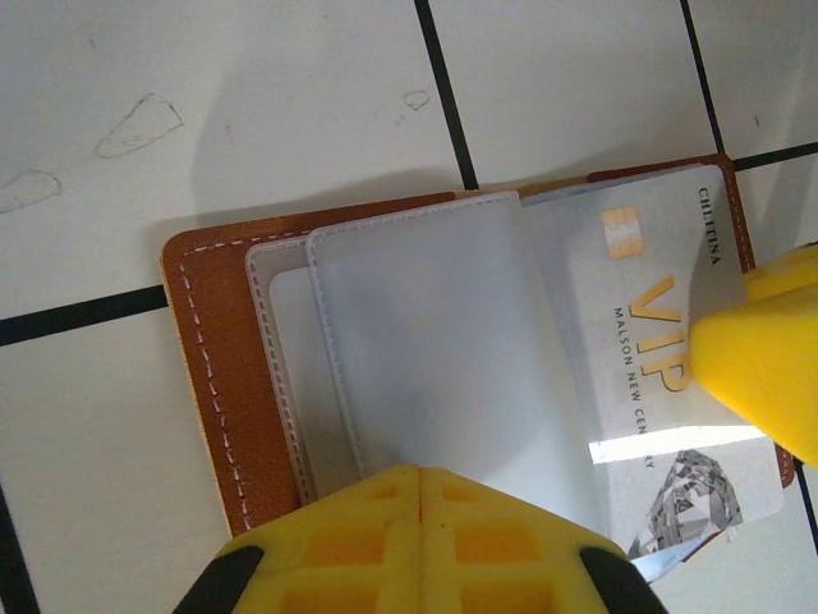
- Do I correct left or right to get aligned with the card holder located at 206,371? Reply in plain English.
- To center on the card holder located at 206,371, the arm must translate left.
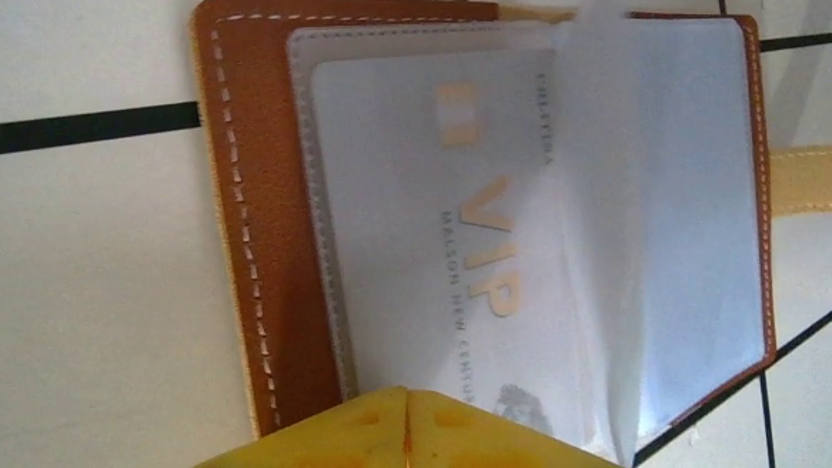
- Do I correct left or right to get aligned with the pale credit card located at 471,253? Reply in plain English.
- To center on the pale credit card located at 471,253, the arm must translate right.
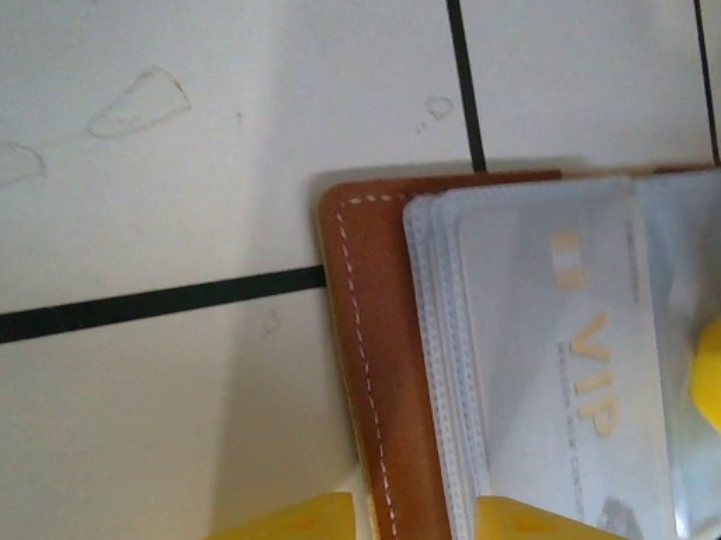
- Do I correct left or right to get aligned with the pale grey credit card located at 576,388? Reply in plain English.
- To center on the pale grey credit card located at 576,388, the arm must translate right.
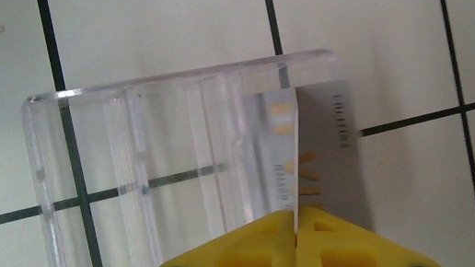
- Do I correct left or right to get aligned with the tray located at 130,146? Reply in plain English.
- To center on the tray located at 130,146, the arm must translate left.
